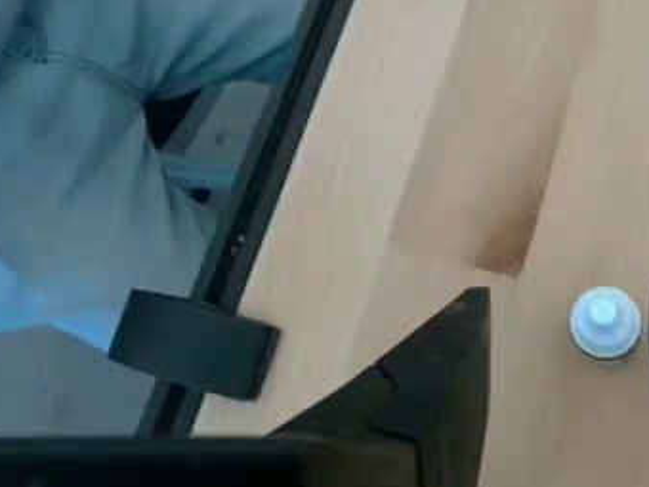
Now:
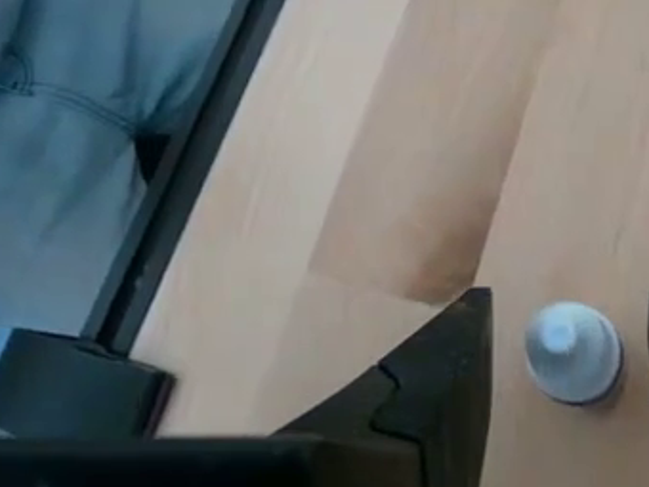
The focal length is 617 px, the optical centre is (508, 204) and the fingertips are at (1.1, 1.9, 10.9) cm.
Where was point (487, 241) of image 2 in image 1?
[537, 224]
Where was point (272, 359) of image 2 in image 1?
[361, 317]
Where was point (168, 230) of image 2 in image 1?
[262, 204]
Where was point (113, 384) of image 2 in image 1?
[226, 336]
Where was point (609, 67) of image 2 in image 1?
[635, 81]
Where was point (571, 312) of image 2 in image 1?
[602, 287]
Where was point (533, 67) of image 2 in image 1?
[571, 79]
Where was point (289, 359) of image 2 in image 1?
[374, 317]
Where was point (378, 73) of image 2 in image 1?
[440, 77]
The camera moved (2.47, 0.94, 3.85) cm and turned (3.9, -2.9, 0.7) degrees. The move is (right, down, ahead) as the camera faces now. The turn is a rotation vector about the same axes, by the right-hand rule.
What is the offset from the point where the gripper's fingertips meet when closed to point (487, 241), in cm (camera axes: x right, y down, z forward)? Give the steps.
In image 1: (537, 224)
Lens distortion: small
Without the rotation = (537, 224) rotated by (-3.9, 2.9, -0.7) degrees = (569, 266)
Disparity in x = 569 - 487 = 82 px
Pixels from centre = 569 - 508 = 61 px
Depth = (focal length · move right - pixels from centre · move ahead) / disparity = (617 · 2.47 - 61 · 3.85) / 82 = (1523.99 - 234.85) / 82 = 1289.14 / 82 = 15.7 cm
Right of the camera = (x - centre x) · depth / focal length = (487 - 508) · 15.7 / 617 = -0.5 cm
Down from the camera = (y - centre y) · depth / focal length = (241 - 204) · 15.7 / 617 = 0.9 cm
From the fingertips = (right, down, depth) - fingertips = (-0.5, 0.9, 15.7) - (1.1, 1.9, 10.9) = (-1.6, -1.0, 4.8) cm
Between the fingers? no
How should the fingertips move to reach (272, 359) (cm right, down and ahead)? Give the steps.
In image 1: (361, 317)
Lens distortion: small
Without the rotation = (361, 317) rotated by (-3.9, 2.9, -0.7) degrees = (393, 361)
Disparity in x = 393 - 272 = 121 px
Pixels from centre = 393 - 508 = -115 px
Depth = (focal length · move right - pixels from centre · move ahead) / disparity = (617 · 2.47 - (-115) · 3.85) / 121 = (1523.99 - (-442.75)) / 121 = 1966.74 / 121 = 16.3 cm
Right of the camera = (x - centre x) · depth / focal length = (272 - 508) · 16.3 / 617 = -6.2 cm
Down from the camera = (y - centre y) · depth / focal length = (359 - 204) · 16.3 / 617 = 4.1 cm
From the fingertips = (right, down, depth) - fingertips = (-6.2, 4.1, 16.3) - (1.1, 1.9, 10.9) = (-7.3, 2.2, 5.4) cm
Between the fingers? no
